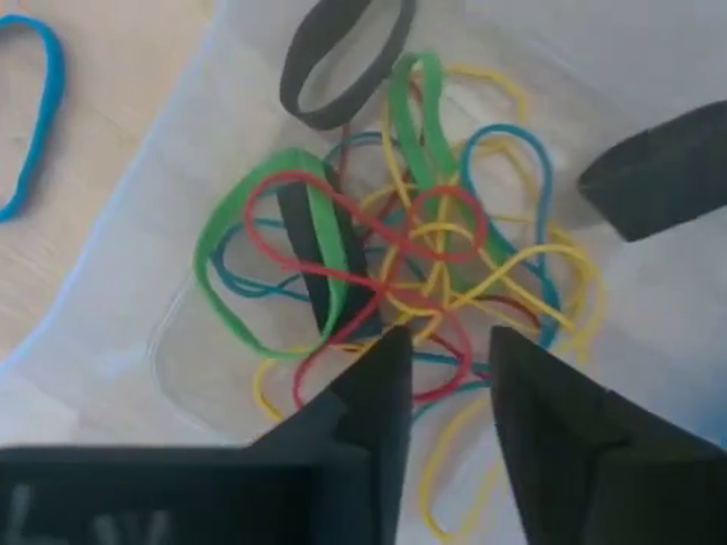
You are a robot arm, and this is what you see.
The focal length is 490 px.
1. Distance between end-effector fingertips and the bin located at (102, 288)?
A: 0.13 m
B: 0.08 m
A
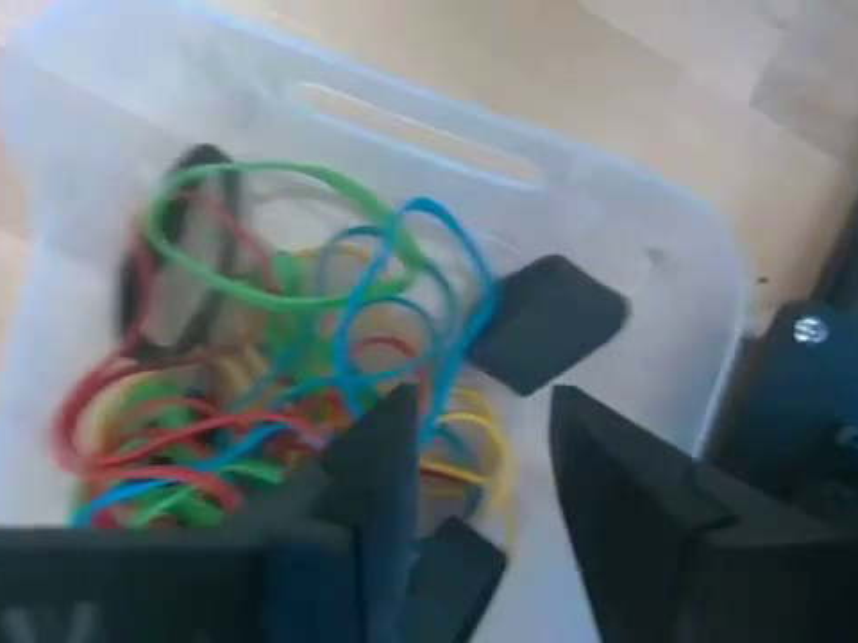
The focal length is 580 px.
2. Distance between end-effector fingertips and the bin located at (647, 250)?
A: 0.11 m
B: 0.05 m
A
